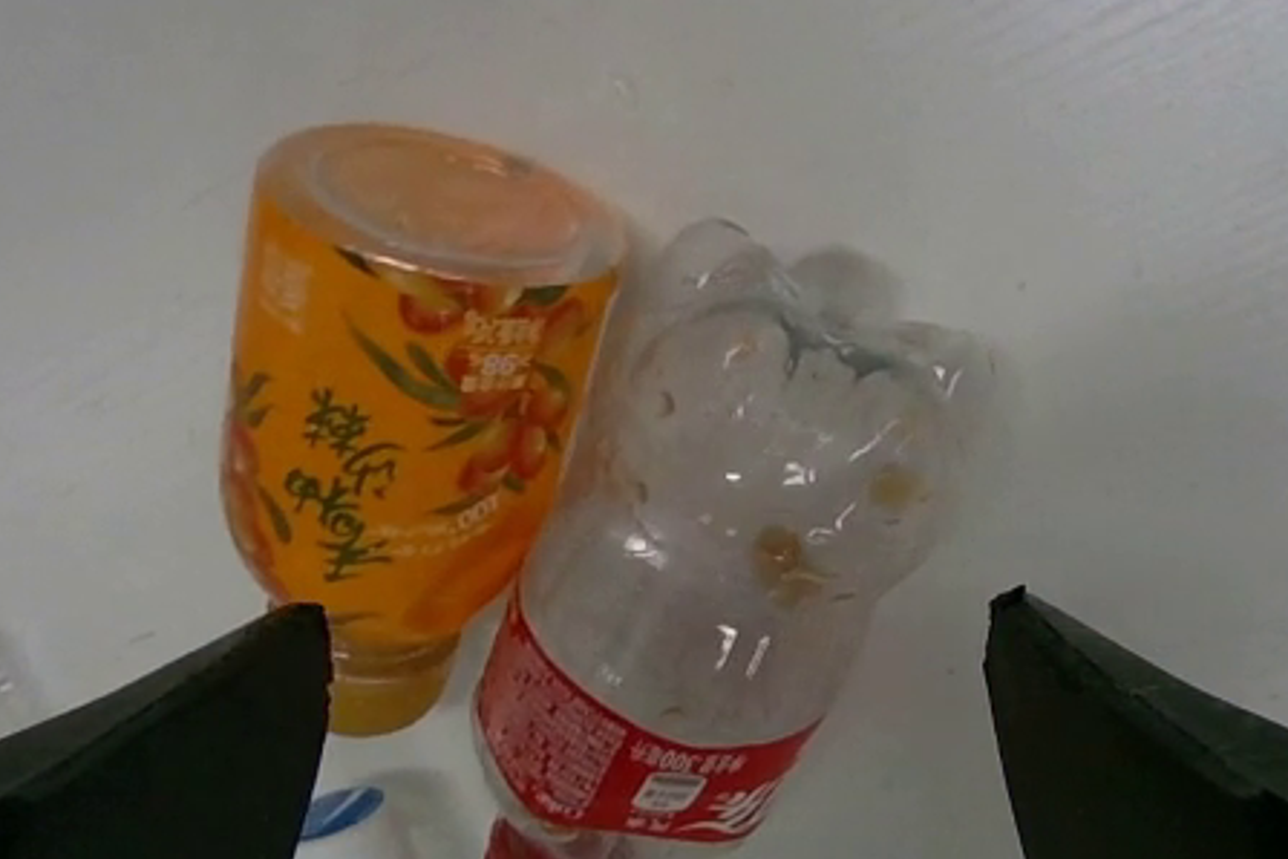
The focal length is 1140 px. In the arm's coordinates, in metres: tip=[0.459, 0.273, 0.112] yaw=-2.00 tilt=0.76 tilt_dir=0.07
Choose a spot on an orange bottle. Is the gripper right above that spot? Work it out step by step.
Orange bottle: at (390, 425)
Going straight down, the gripper lands at: (739, 563)
Error right in the picture ≈ -0.055 m
Error up in the picture ≈ 0.020 m
Picture right, in the arm's axes = (cos(yaw), sin(yaw)) = (cos(-2.00), sin(-2.00)) = (-0.416, -0.909)
Picture up, in the arm's axes = (-sin(yaw), cos(yaw)) = (0.909, -0.416)
Move = error right * picture right + error up * picture up = -0.055 * (-0.416, -0.909) + 0.020 * (0.909, -0.416) = (0.041, 0.042) m
Target = tip + move = (0.459, 0.273) + (0.041, 0.042) = (0.500, 0.315) m
Distance to move = sqrt(0.041^2 + 0.042^2) = 0.059 m
Lined up (within 0.02 m)? 0.059 >= 0.02, so no
